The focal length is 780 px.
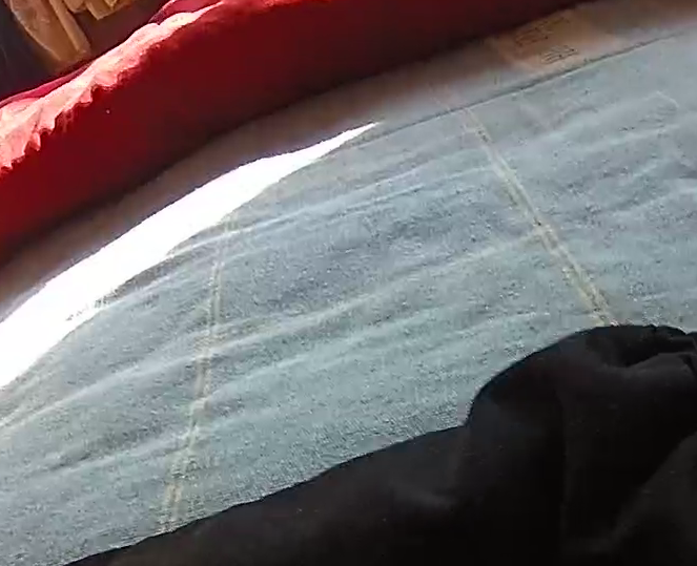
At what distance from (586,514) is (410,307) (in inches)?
7.05

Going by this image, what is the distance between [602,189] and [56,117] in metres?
0.503

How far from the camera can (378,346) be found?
29.9 centimetres

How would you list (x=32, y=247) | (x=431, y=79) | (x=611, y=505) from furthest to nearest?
(x=32, y=247) → (x=431, y=79) → (x=611, y=505)

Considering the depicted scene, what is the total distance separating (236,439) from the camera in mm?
277

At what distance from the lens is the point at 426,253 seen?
35.0 cm

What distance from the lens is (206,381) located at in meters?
0.323

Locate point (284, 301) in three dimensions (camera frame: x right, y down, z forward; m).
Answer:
(-0.029, 0.009, 0.360)

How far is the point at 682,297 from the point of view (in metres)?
0.255

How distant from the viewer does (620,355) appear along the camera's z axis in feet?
0.568

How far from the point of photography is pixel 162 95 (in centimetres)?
62.8

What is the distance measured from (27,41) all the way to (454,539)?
1842 mm

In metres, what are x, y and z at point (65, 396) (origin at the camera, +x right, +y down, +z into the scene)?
(-0.141, 0.053, 0.370)

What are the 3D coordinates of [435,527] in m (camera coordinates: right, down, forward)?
(0.017, 0.046, 0.144)

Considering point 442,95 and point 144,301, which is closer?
point 144,301

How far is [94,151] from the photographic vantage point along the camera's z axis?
0.639 m

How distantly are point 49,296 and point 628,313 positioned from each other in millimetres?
400

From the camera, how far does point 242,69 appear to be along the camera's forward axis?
62.3 centimetres

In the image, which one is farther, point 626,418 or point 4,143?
point 4,143

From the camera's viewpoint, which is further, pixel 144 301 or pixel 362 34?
pixel 362 34

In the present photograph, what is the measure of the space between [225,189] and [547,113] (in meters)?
0.221

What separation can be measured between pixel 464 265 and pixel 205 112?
1.237 feet

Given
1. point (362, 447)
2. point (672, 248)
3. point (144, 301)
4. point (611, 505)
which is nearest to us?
point (611, 505)
